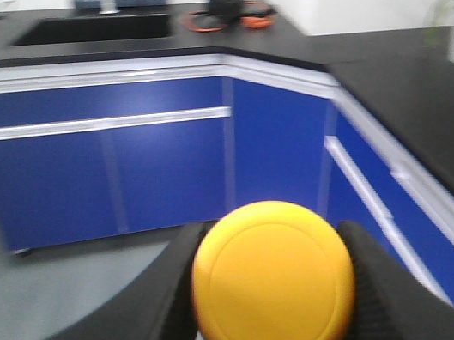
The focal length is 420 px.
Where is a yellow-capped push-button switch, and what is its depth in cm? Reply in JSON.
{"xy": [274, 282], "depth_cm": 9.2}
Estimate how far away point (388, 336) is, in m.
0.074
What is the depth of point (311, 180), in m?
1.358
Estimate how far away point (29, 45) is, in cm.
135.1
